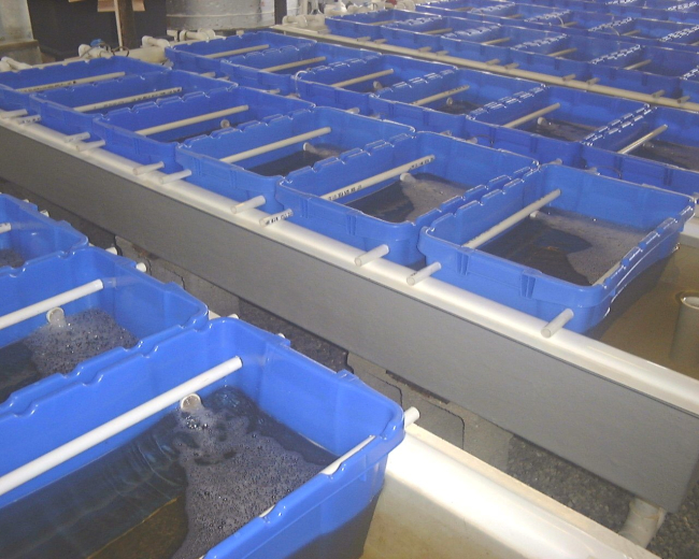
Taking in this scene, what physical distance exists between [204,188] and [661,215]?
1180 mm

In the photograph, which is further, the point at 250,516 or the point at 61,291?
the point at 61,291

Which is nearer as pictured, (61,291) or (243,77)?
(61,291)

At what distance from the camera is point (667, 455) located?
117 centimetres

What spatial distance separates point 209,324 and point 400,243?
20.2 inches

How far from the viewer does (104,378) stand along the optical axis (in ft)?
3.25

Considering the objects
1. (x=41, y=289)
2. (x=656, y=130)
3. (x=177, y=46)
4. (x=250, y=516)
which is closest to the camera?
(x=250, y=516)

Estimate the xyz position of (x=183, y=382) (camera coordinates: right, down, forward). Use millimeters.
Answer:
(-284, 176, 1123)

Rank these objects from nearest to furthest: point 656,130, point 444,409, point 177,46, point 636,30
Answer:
1. point 444,409
2. point 656,130
3. point 177,46
4. point 636,30

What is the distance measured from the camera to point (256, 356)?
110 cm

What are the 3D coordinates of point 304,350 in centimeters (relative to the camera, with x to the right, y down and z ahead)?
(-15, 24, 220)

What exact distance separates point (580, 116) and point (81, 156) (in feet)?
5.74

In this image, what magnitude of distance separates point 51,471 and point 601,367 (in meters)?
0.92

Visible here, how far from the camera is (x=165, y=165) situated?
1.84 meters

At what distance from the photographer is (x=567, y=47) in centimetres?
334

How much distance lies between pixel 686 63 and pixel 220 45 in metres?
2.14

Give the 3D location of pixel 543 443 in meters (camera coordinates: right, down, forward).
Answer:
(0.40, 0.34, 1.35)

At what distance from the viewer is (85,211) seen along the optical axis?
222 centimetres

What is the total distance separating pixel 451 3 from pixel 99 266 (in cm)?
358

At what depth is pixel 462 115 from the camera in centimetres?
204

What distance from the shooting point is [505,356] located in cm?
129

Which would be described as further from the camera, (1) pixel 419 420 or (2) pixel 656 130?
(2) pixel 656 130

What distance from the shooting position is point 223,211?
1.68 meters
